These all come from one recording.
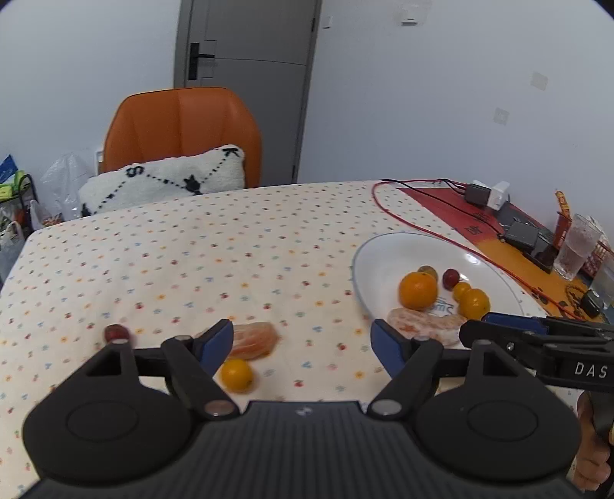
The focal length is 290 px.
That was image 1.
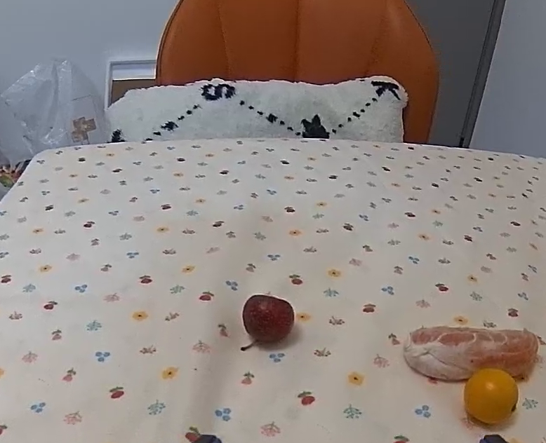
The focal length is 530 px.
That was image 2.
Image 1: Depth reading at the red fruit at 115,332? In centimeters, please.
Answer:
19.7 centimeters
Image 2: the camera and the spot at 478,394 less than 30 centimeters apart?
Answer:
yep
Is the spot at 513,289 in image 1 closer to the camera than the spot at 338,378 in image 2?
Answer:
nope
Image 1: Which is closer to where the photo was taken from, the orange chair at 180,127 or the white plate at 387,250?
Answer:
the white plate
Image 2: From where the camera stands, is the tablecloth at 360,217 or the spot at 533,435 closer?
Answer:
the spot at 533,435
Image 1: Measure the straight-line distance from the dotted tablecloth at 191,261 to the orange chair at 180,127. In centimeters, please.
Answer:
65.1 centimeters
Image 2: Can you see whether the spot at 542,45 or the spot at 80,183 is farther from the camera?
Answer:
the spot at 542,45
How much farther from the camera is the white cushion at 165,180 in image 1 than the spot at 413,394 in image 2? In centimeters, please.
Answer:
44.2 centimeters
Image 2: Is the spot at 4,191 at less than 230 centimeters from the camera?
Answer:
yep
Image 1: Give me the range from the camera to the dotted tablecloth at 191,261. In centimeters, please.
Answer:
31.6 centimeters
